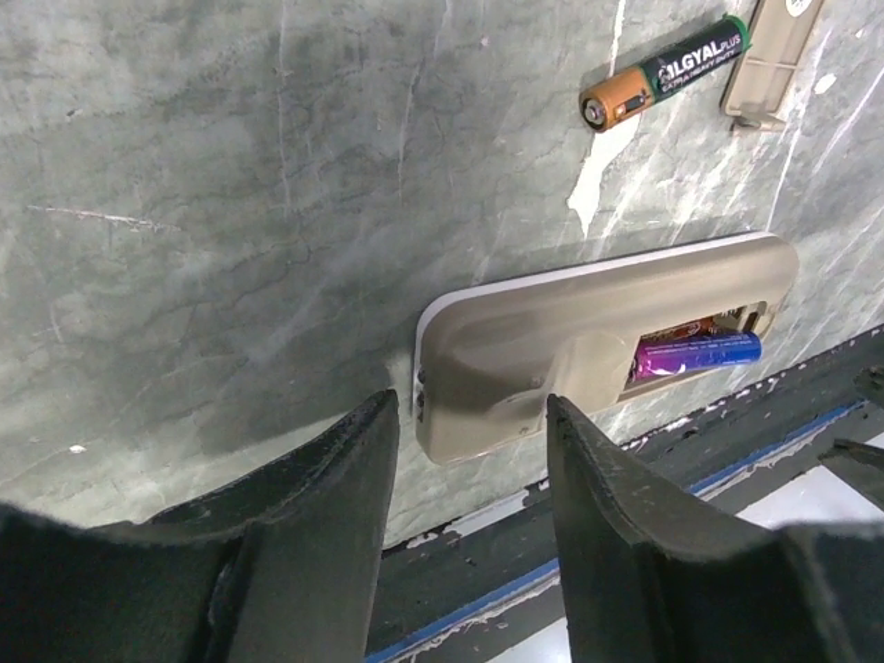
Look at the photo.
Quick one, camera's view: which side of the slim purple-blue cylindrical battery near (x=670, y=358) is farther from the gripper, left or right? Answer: Right
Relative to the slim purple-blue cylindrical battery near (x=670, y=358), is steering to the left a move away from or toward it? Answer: Away from
